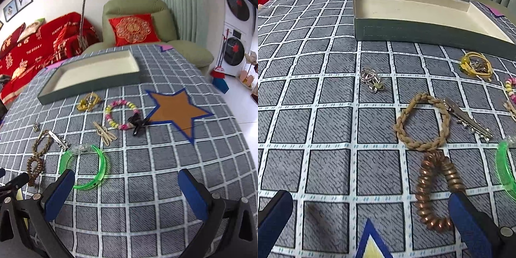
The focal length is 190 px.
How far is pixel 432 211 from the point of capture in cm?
12.5

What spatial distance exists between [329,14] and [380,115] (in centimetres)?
24.8

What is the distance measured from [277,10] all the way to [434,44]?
0.336m

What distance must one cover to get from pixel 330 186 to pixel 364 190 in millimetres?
26

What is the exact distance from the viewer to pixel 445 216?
0.408ft

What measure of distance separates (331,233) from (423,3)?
1.521ft

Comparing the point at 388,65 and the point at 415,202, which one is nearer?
the point at 415,202

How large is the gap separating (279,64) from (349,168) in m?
0.163

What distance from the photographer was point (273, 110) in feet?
0.516

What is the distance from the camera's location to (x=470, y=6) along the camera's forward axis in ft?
1.181

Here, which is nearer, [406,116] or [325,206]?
[325,206]

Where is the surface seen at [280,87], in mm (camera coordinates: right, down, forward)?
(-114, -47, 175)

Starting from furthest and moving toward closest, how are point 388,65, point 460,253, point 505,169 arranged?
1. point 388,65
2. point 505,169
3. point 460,253

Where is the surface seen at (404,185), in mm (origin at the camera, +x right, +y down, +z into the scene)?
(14, 42, 135)

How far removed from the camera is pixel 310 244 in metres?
0.102

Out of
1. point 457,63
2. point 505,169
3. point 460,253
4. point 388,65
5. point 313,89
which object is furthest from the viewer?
point 457,63

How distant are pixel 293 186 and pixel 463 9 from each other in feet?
1.666

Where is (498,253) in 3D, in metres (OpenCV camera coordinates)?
(0.049, 0.051, 0.055)

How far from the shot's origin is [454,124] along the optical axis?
173 millimetres

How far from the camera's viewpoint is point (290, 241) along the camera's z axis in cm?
10.0

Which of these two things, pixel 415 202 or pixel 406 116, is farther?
pixel 406 116

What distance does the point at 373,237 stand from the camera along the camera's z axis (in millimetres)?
112

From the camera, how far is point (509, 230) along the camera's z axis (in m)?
0.064
